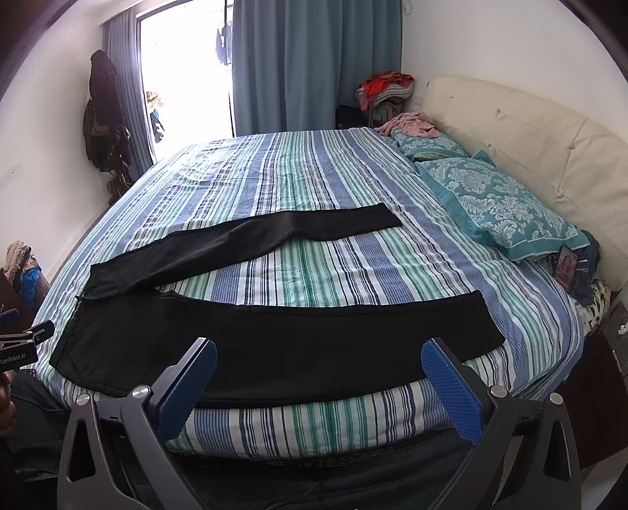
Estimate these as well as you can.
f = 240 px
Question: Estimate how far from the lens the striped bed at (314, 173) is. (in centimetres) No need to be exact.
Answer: 92 centimetres.

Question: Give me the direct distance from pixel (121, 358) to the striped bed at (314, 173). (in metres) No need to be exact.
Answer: 0.89 metres.

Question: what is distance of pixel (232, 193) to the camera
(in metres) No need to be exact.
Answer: 0.78 metres.

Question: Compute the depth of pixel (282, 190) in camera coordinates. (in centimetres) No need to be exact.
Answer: 80 centimetres.

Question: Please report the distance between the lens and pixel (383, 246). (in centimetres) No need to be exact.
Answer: 56 centimetres.

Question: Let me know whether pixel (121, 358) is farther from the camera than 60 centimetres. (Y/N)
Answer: N.

